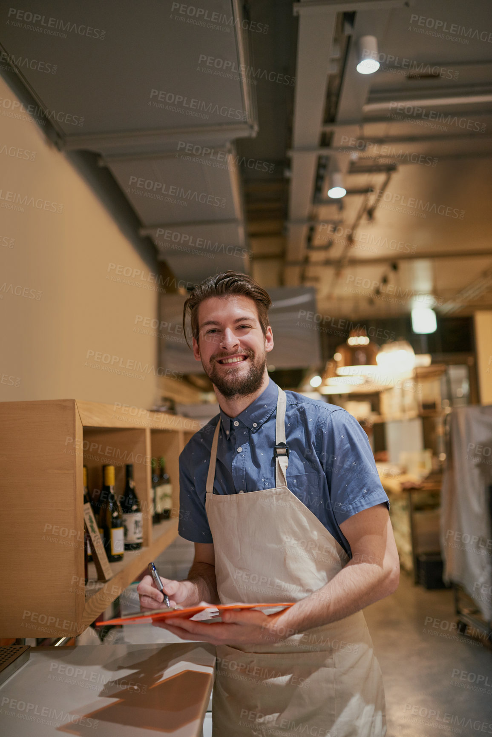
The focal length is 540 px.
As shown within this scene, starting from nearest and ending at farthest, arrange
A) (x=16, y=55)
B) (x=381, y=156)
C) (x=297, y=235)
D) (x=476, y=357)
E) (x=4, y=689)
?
1. (x=4, y=689)
2. (x=16, y=55)
3. (x=381, y=156)
4. (x=297, y=235)
5. (x=476, y=357)

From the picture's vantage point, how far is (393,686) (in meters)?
3.50

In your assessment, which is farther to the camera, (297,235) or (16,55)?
(297,235)

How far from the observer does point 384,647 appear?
161 inches

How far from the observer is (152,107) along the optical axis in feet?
7.97

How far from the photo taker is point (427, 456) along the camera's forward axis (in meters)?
7.39

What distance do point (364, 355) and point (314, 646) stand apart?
449 cm

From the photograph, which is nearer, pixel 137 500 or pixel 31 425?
pixel 31 425

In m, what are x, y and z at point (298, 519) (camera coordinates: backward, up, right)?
(-1.44, -0.40, 0.14)

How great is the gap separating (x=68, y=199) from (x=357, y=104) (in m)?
1.66

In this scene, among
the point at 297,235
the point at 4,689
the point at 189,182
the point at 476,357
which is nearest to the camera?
the point at 4,689

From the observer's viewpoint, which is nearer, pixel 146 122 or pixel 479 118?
pixel 146 122

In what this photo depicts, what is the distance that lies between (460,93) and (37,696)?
3.46 metres

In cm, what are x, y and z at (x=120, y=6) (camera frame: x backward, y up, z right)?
(-187, 126, -43)

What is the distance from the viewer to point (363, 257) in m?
6.14

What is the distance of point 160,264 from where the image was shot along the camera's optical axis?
500 cm

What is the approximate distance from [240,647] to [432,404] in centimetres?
623

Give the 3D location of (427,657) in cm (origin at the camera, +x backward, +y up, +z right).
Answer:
(-393, -210, 132)

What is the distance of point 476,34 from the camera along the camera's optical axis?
2770 mm

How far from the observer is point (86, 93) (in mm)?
2299

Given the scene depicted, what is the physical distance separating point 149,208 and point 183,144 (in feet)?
2.65

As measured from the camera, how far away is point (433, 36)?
9.08 feet

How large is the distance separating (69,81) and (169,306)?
2.55m
